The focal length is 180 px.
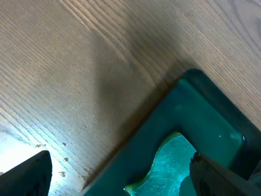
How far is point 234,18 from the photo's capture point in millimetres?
351

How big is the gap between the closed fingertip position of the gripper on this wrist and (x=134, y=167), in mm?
185

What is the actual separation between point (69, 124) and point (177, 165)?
0.17m

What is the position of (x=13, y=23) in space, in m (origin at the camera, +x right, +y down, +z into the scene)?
(-0.166, -0.106, 0.240)

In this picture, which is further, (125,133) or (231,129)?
(231,129)

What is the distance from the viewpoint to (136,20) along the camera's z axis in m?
0.29

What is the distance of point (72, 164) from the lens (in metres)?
0.25

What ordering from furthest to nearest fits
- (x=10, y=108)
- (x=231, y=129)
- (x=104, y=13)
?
1. (x=231, y=129)
2. (x=104, y=13)
3. (x=10, y=108)

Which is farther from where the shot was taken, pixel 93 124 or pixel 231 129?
pixel 231 129

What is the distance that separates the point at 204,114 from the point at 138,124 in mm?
119

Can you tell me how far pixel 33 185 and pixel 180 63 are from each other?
0.29m

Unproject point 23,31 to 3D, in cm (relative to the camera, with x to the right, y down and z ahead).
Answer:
(-15.3, -9.5, 24.3)

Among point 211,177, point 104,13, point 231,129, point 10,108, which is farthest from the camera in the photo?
point 231,129

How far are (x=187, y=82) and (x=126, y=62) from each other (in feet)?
0.35

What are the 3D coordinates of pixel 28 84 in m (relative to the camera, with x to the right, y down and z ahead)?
(-0.143, -0.020, 0.239)

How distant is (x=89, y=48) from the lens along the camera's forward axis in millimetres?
268

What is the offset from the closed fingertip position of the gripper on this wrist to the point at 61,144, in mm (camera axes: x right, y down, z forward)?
(-92, 31, 150)

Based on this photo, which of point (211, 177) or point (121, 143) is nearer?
point (211, 177)

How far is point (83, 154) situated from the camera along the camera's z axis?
0.25 m

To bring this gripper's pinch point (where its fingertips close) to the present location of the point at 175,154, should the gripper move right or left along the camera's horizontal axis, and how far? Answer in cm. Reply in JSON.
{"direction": "right", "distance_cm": 7.1}

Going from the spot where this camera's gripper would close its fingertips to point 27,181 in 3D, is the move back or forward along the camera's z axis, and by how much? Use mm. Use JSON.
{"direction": "back", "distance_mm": 25}

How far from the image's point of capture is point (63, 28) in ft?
0.85

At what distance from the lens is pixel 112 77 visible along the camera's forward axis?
10.79 inches

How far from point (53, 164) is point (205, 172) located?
0.725 ft

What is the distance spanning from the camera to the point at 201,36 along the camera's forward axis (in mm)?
326

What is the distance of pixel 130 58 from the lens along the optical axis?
11.23 inches

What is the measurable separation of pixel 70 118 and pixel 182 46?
22.3 centimetres
